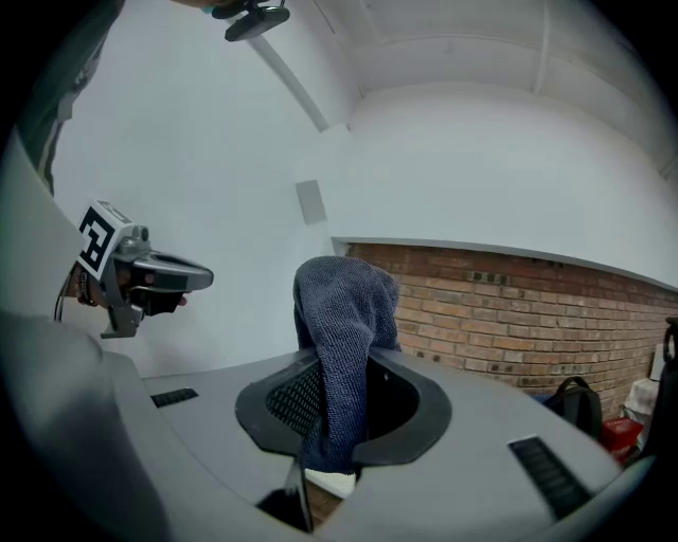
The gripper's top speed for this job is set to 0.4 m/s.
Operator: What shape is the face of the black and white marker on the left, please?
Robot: Roughly square
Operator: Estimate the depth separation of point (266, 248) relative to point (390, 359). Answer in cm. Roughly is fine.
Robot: About 57 centimeters
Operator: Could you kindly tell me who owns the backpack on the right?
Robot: I can't tell from the photo.
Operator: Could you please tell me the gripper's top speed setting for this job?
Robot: 0.4 m/s
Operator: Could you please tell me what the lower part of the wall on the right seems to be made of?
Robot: It seems to be made of bricks.
